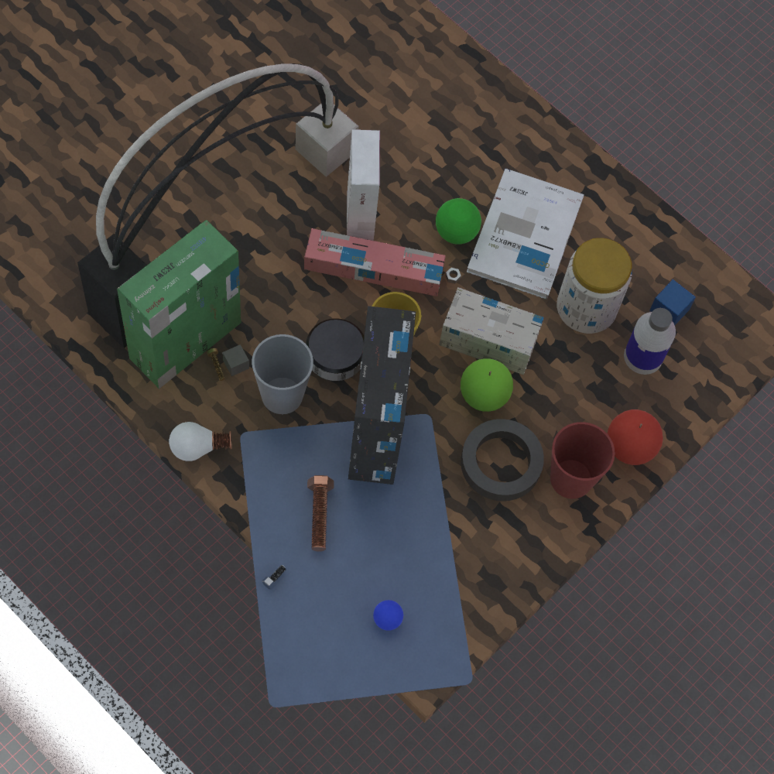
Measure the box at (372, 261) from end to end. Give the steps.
True size ≈ 19.6 cm
Edges: (307, 248), (441, 275)
Size in the image = √((441 - 307)² + (275 - 248)²) = 137 px
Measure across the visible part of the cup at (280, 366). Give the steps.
True size ≈ 10.9 cm
Edges: (267, 408), (290, 335)
Size in the image = √((290 - 267)² + (408 - 335)²) = 77 px
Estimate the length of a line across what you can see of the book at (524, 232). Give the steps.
True size ≈ 12.3 cm
Edges: (486, 219), (564, 247)
Size in the image = √((564 - 486)² + (247 - 219)²) = 83 px
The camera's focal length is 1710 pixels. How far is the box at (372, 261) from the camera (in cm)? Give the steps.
Depth = focal length · true size / size in the image = 1710 · 19.6 / 137 = 244.6 cm
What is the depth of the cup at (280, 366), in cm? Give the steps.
Depth = focal length · true size / size in the image = 1710 · 10.9 / 77 = 242.1 cm
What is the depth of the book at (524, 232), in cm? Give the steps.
Depth = focal length · true size / size in the image = 1710 · 12.3 / 83 = 253.4 cm
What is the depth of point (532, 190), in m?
2.544
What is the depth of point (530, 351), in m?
2.378
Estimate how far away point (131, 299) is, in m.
2.206
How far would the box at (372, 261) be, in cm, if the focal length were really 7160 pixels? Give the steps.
Depth = focal length · true size / size in the image = 7160 · 19.6 / 137 = 1024.4 cm
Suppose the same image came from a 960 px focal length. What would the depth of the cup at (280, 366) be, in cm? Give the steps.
Depth = focal length · true size / size in the image = 960 · 10.9 / 77 = 135.9 cm
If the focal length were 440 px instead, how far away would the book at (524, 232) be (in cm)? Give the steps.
Depth = focal length · true size / size in the image = 440 · 12.3 / 83 = 65.2 cm
